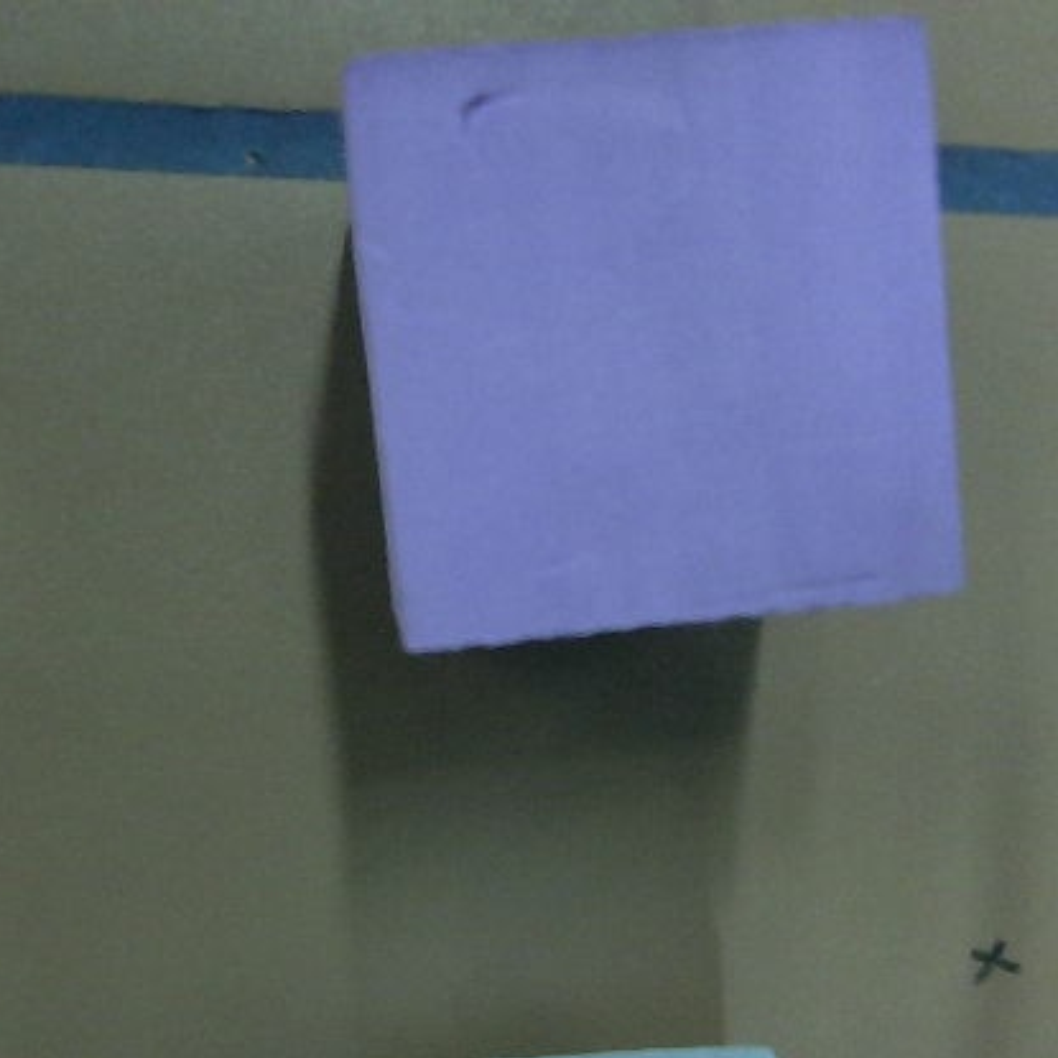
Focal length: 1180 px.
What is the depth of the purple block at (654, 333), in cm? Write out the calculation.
Actual span ~ 6.0 cm
Edges: (367, 355), (944, 312)
Apparent span = sqrt((944 - 367)**2 + (355 - 312)**2) = 579 px
Distance = focal length * actual span / apparent span = 1180 * 6.0 / 579 = 12.2 cm
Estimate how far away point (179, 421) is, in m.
0.175
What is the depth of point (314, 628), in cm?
17.9
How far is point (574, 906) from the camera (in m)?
0.186
